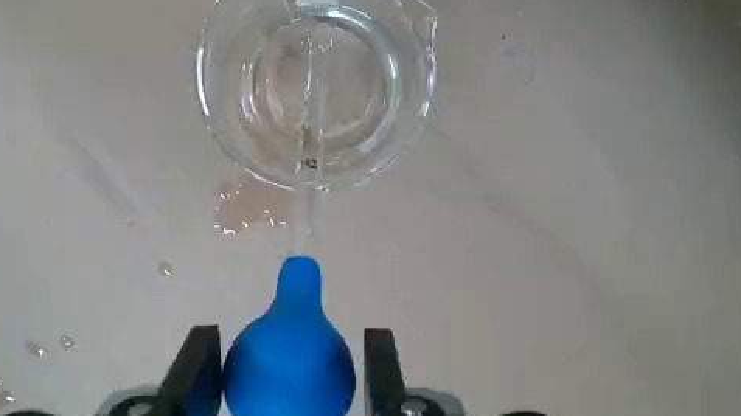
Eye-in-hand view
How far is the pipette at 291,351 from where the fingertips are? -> The fingertips are 0.6cm from the pipette at 291,351.
